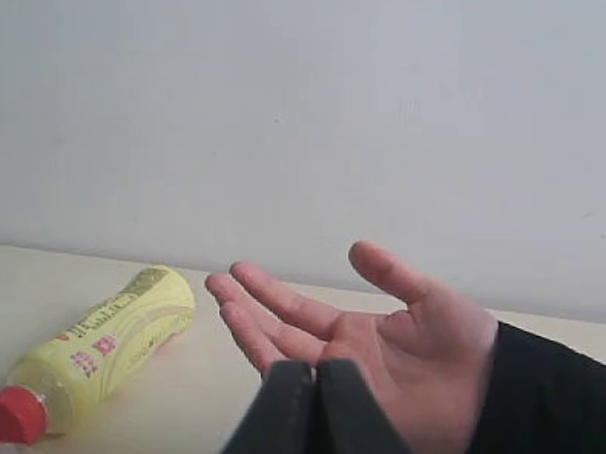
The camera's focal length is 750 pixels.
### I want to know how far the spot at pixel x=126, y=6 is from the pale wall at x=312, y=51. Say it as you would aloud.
Seven inches

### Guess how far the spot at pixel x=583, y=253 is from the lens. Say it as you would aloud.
Twenty-eight inches

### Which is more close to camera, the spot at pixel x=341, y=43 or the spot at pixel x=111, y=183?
The spot at pixel x=341, y=43

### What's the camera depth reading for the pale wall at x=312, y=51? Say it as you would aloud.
Twenty-seven inches

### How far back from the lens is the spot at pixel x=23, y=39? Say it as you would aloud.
Twenty-nine inches

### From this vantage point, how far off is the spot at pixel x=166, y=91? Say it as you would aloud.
Twenty-eight inches

